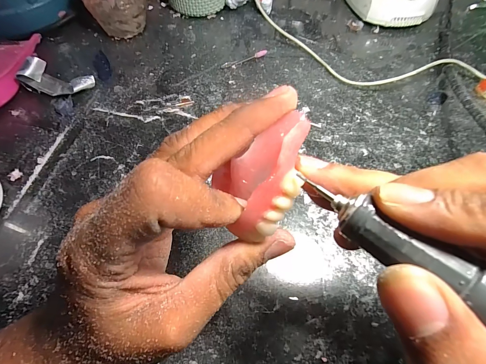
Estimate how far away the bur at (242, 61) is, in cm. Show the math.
Edge pixels: (220, 67), (267, 51)
True span ≈ 6.2 cm
Span in pixels = √((267 - 220)² + (67 - 51)²) = 50 px
Focal length ≈ 270 px
Depth = focal length × true span / span in pixels = 270 × 6.2 / 50 = 33.5 cm
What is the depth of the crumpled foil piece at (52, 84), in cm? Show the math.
Edge pixels: (22, 64), (92, 87)
True span ≈ 8.2 cm
Span in pixels = √((92 - 22)² + (87 - 64)²) = 74 px
Depth = focal length × true span / span in pixels = 270 × 8.2 / 74 = 29.9 cm
